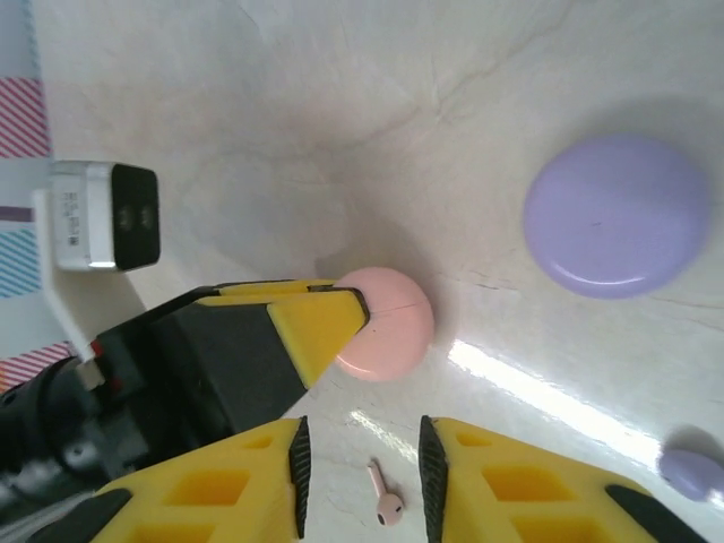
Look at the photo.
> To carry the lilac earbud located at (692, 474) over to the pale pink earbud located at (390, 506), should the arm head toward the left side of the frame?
yes
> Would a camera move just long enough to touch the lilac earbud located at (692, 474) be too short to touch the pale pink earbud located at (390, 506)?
yes
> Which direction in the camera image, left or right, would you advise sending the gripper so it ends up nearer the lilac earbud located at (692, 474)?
right
